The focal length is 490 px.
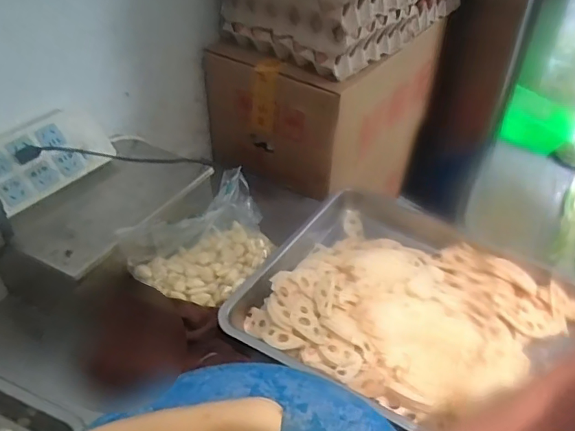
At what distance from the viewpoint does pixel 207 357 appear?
27.59 inches

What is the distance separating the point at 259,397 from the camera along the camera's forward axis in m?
0.560

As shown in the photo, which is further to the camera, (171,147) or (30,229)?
(171,147)

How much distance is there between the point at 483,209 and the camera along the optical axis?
1298 mm

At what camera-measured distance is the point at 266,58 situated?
3.179ft

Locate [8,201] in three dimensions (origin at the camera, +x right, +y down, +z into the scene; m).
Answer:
(-0.373, -0.019, 0.705)

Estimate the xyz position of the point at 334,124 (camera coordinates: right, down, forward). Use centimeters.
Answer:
(9.0, -17.1, 91.1)

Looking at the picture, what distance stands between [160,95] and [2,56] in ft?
0.834

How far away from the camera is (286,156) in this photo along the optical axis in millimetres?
1011

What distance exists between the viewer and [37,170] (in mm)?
731

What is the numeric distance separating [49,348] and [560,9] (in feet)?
8.281

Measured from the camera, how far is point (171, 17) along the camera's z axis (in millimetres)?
893

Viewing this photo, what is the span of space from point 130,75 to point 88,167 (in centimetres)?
18.9

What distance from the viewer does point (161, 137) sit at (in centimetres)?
97.3

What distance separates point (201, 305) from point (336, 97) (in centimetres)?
42.6

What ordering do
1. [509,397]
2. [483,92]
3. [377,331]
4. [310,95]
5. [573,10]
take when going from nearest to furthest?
[509,397] → [377,331] → [310,95] → [483,92] → [573,10]

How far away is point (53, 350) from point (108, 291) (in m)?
0.204

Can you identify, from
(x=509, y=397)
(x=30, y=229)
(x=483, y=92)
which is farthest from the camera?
(x=483, y=92)

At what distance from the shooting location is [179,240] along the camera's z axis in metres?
0.766

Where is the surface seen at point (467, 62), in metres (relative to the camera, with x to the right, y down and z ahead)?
(0.584, -0.497, 1.513)

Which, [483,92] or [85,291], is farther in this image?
[483,92]

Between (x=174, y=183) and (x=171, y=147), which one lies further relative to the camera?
(x=171, y=147)

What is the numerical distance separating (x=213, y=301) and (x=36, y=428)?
10.10 inches
